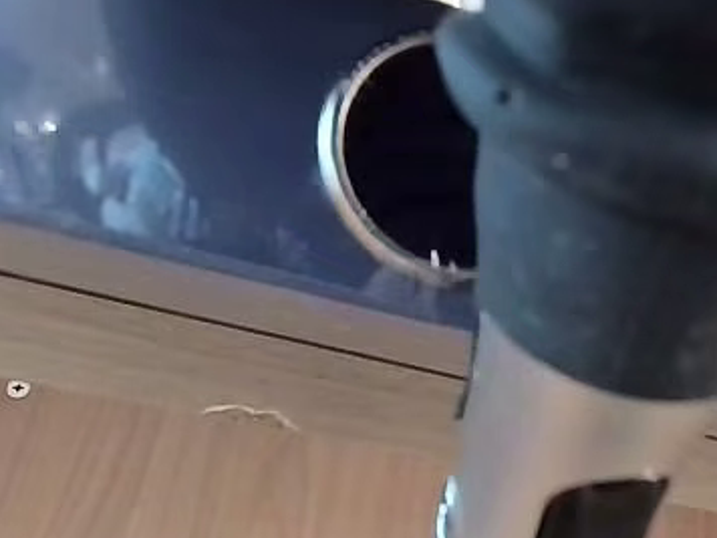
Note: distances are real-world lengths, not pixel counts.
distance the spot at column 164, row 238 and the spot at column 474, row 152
~4.2 centimetres
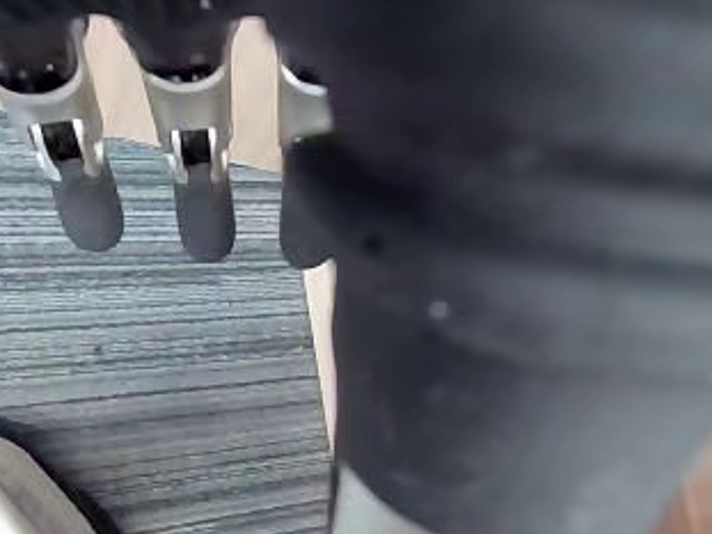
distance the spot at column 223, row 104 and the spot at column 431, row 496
~13.7 centimetres
